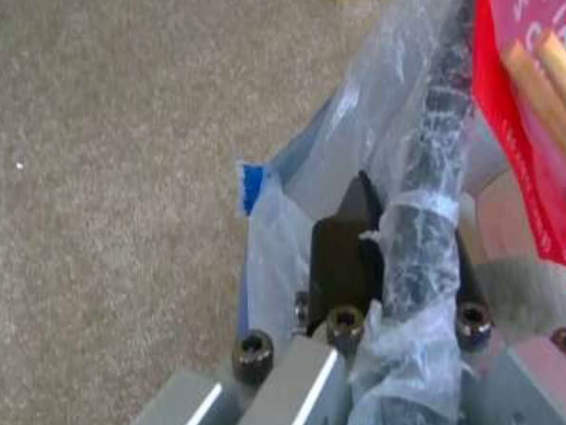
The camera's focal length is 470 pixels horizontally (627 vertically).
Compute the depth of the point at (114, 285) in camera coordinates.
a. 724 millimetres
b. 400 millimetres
b

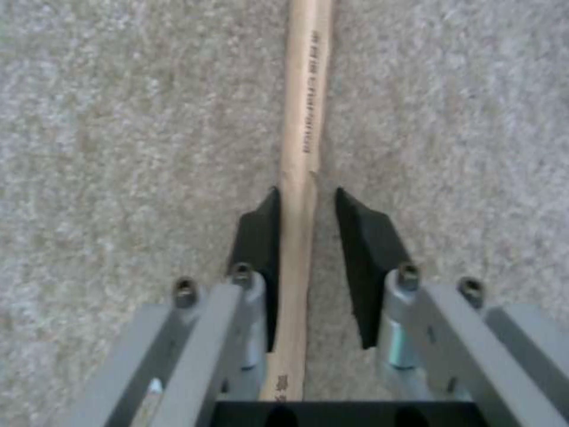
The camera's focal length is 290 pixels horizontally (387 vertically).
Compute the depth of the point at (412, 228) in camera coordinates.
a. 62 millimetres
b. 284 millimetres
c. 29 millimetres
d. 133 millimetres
d

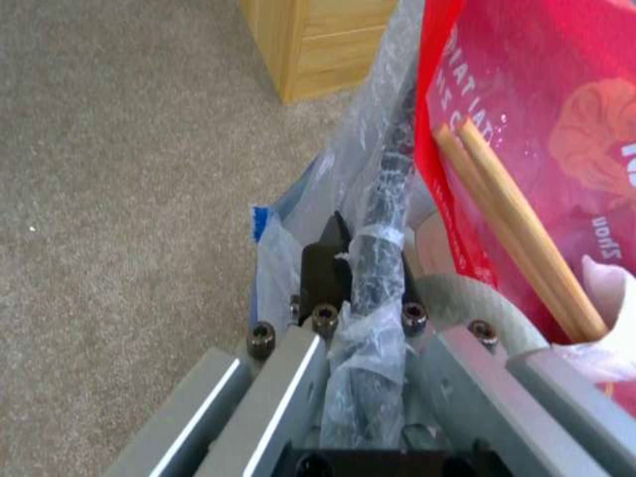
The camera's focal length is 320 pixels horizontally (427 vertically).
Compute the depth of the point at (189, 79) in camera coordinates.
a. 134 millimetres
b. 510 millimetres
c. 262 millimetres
b

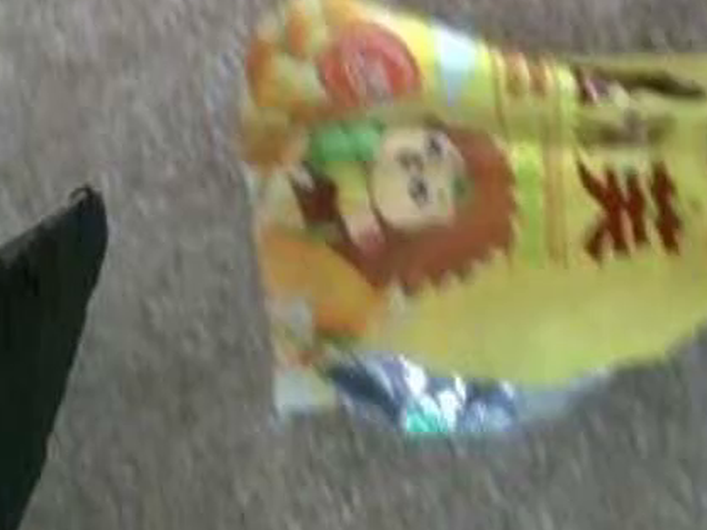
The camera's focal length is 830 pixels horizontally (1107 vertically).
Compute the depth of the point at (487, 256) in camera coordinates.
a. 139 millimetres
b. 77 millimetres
a

